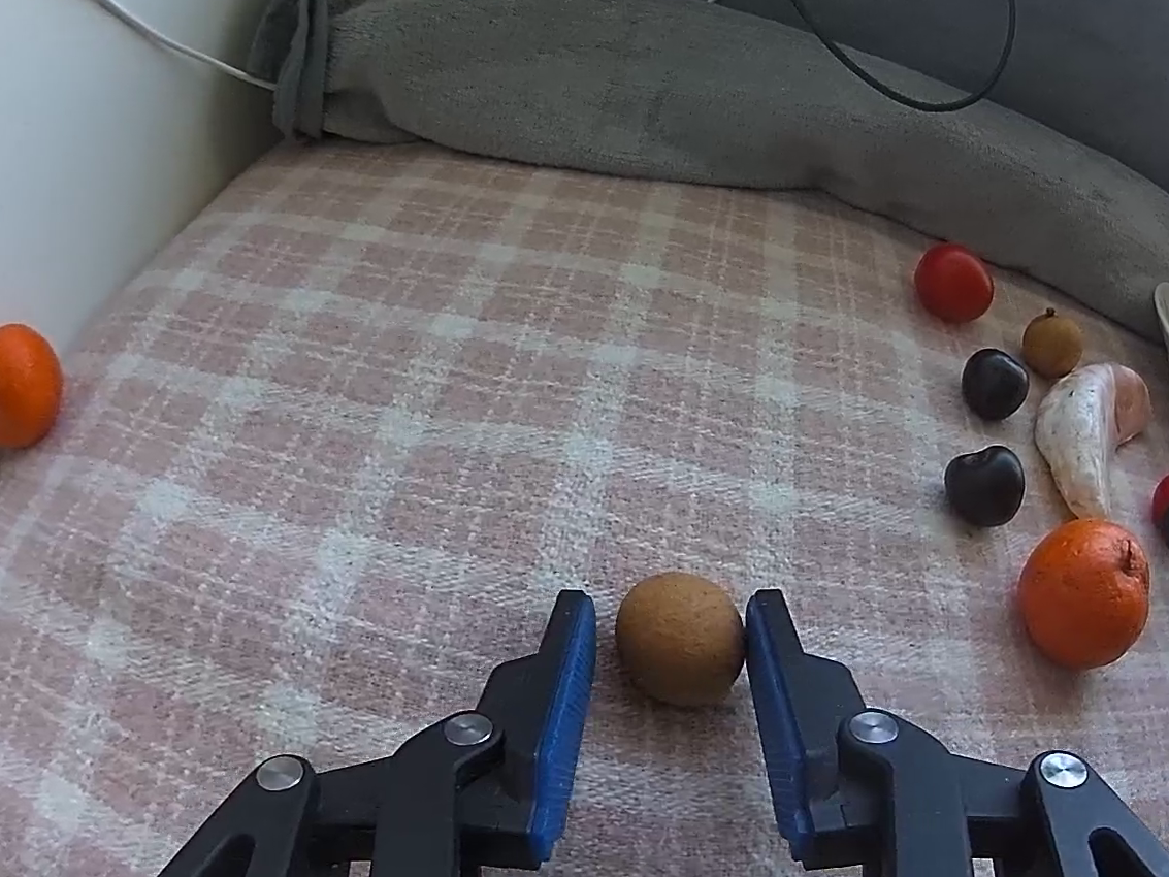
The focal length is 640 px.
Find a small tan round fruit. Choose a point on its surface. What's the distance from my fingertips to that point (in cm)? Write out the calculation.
Where the fingertips would meet: at (669, 610), depth ~ 13.1 cm
Small tan round fruit: at (680, 637), depth ~ 11.0 cm
Forward = object depth - fingertip depth = 11.0 - 13.1 = -2.1 cm
Right of the fingertips ~ 0.2 cm
Down from the fingertips ~ -0.1 cm
Straight-line distance = sqrt(forward**2 + right**2 + down**2) = sqrt((-2.1)**2 + 0.2**2 + (-0.1)**2) = 2.1 cm
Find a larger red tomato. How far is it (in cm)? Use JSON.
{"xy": [954, 283], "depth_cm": 22.2}
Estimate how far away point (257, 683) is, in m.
0.10
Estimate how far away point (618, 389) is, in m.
0.17
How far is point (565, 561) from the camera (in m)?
0.13
